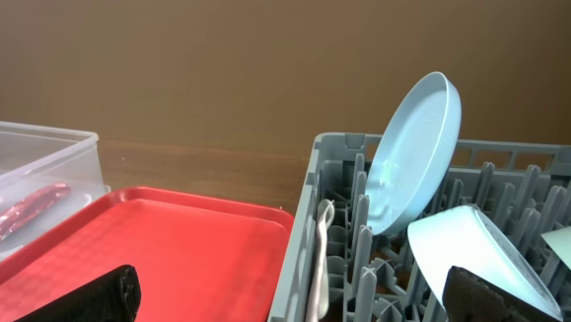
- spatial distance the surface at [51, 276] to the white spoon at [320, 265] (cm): 29.1
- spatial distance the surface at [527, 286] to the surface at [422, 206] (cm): 11.0
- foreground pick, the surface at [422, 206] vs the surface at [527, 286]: surface at [527, 286]
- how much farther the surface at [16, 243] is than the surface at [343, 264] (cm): 5.3
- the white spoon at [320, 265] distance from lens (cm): 30.2
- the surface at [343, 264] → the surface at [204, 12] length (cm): 47.9
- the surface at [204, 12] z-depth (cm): 56.2
